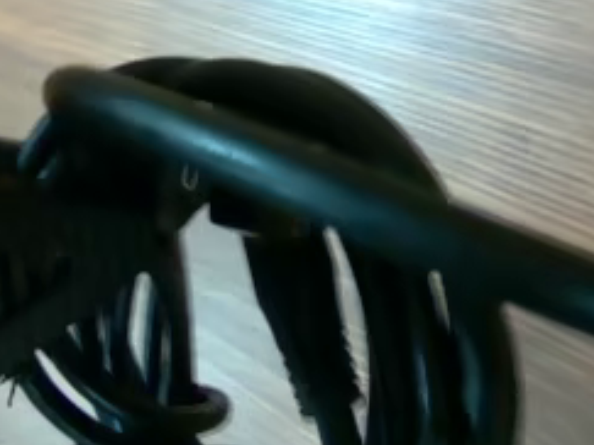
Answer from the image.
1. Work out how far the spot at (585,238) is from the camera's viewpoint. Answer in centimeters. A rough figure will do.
About 24 centimeters from the camera.
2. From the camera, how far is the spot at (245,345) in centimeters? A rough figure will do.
I'd estimate 31 centimeters.
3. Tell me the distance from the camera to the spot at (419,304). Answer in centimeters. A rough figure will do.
The camera is 12 centimeters from the spot at (419,304).
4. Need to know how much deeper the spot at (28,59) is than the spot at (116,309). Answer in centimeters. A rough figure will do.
About 23 centimeters.
